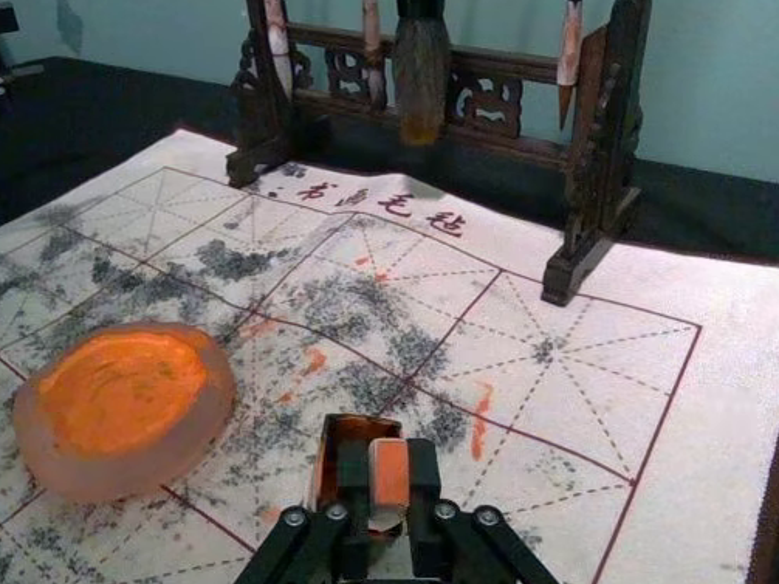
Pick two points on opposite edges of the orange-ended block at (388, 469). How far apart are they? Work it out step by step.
Physical size ≈ 2.2 cm
Endpoints: (388, 439), (388, 527)
Apparent size = 527 - 439 = 88 px
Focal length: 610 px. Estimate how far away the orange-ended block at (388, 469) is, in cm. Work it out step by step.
Depth = focal length * physical size / apparent size = 610 * 2.2 / 88 = 15.2 cm
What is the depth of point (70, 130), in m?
0.59
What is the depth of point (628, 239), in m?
0.35
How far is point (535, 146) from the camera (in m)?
0.33
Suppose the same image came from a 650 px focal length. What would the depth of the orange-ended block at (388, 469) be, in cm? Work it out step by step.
Depth = focal length * physical size / apparent size = 650 * 2.2 / 88 = 16.3 cm
